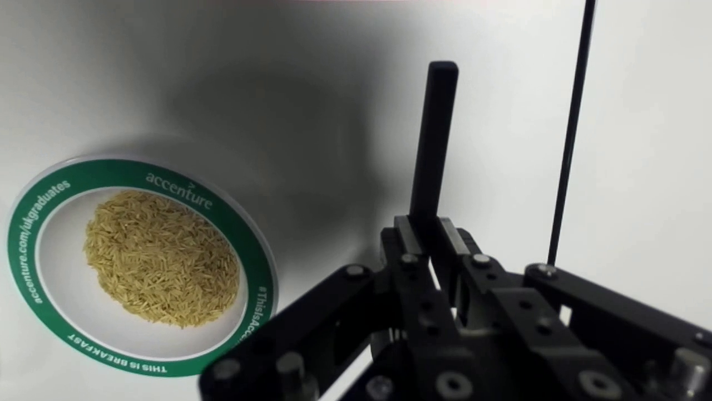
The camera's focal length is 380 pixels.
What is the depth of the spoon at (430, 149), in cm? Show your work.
Real size ≈ 1.1 cm
Opposite edges: (418, 148), (446, 151)
Size in the image = √((446 − 418)² + (151 − 148)²) = 28 px
Distance from the camera = focal length × real size / size in the image = 380 × 1.1 / 28 = 14.9 cm
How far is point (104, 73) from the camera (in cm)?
23.5
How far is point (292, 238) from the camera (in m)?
0.282
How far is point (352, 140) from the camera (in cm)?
25.2
